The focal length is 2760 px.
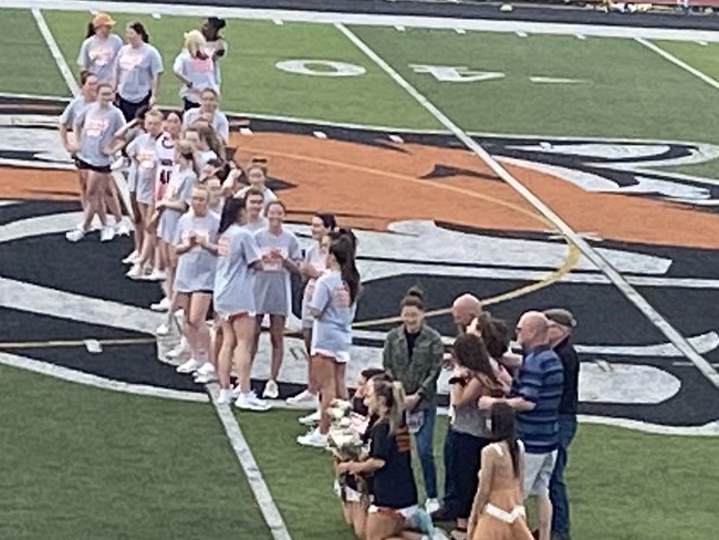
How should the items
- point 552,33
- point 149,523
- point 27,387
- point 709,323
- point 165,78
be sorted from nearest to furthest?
point 149,523 < point 27,387 < point 709,323 < point 165,78 < point 552,33

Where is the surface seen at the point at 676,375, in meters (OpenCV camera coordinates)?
(2.44, 0.81, 21.37)

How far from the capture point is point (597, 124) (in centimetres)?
3401

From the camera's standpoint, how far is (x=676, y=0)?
1942 inches

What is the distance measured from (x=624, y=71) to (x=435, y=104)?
4995 mm

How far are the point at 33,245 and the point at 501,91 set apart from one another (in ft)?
41.8

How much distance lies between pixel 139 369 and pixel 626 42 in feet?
74.6

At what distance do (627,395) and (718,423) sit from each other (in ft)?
2.87

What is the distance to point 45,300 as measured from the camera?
883 inches

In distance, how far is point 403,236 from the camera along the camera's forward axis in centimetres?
2610

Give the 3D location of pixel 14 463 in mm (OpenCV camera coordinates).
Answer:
(-2216, 1241, 17673)

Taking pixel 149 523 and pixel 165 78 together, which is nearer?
pixel 149 523

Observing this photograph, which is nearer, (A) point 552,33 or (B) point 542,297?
(B) point 542,297

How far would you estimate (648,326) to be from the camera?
22.9 meters

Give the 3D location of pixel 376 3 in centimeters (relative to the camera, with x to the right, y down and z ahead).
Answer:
(28, -432, 4509)

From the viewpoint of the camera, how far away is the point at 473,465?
16.7 m

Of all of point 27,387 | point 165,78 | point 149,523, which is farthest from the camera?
point 165,78

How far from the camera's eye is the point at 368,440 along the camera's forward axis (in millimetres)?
16384

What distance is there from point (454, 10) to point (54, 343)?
24587mm

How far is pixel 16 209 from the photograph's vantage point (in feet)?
85.7

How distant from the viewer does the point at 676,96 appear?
36.6m

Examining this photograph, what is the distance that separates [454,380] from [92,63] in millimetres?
11092

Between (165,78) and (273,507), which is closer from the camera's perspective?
(273,507)
